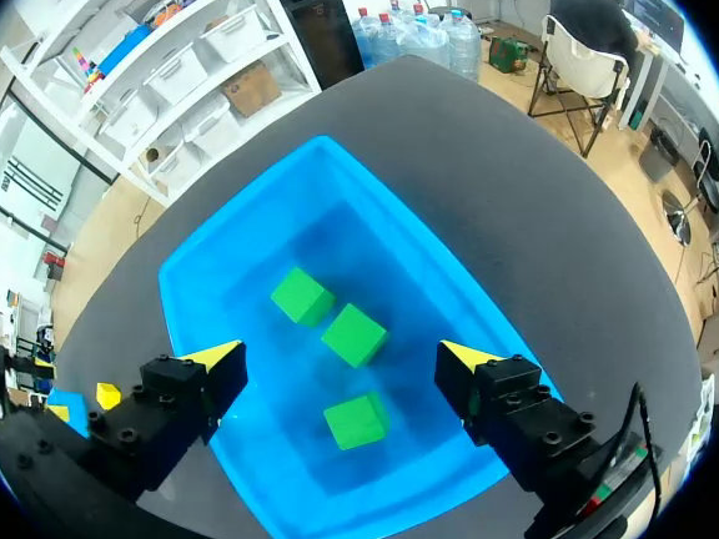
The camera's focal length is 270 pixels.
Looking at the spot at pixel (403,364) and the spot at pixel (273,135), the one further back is the spot at pixel (273,135).
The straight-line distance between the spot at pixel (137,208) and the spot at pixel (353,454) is 232.9 cm.
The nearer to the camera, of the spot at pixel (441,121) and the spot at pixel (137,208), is the spot at pixel (441,121).
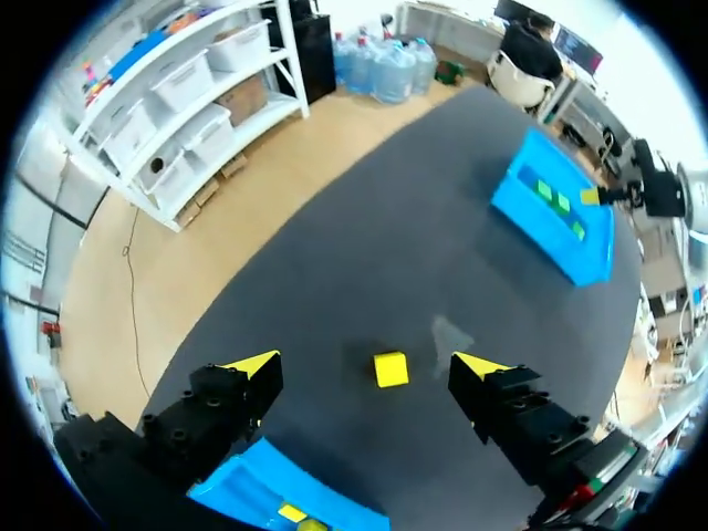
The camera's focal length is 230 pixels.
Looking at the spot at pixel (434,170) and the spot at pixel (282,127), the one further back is the spot at pixel (282,127).
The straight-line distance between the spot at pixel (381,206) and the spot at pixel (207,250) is 115.5 cm.
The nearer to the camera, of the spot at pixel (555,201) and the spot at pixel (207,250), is the spot at pixel (555,201).
